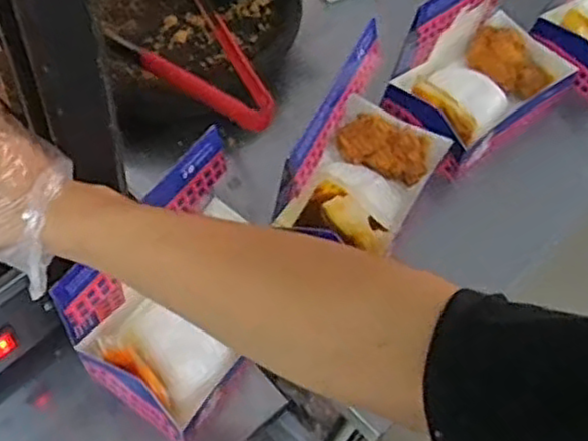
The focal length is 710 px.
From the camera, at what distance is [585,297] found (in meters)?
1.031

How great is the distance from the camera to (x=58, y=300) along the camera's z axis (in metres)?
0.484

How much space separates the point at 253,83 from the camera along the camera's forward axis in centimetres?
67.4

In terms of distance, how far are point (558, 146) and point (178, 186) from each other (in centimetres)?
58.2

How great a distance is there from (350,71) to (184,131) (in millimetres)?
195

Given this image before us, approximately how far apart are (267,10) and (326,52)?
11.4 centimetres

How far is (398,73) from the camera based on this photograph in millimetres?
733

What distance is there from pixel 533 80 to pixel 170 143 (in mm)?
393

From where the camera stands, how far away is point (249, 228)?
39.2 cm

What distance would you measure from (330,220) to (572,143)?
0.420 m

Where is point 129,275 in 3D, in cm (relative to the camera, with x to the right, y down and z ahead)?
(-8.9, 2.9, 38.0)

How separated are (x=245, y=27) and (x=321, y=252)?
1.442ft

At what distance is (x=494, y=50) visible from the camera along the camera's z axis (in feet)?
2.517

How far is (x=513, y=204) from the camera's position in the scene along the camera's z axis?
98.5 cm

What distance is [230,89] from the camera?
2.340ft

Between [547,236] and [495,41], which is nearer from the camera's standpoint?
[495,41]

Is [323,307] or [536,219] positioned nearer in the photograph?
[323,307]

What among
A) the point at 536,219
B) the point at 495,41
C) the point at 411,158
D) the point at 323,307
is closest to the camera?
the point at 323,307

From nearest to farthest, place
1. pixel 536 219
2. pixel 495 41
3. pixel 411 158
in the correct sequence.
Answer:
1. pixel 411 158
2. pixel 495 41
3. pixel 536 219

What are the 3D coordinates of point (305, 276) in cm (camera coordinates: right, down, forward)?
(0.5, 2.8, 37.2)

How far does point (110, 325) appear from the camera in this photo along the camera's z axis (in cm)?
54.0

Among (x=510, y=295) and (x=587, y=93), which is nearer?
(x=587, y=93)

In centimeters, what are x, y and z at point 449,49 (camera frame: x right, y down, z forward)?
(15.8, -17.7, 73.4)
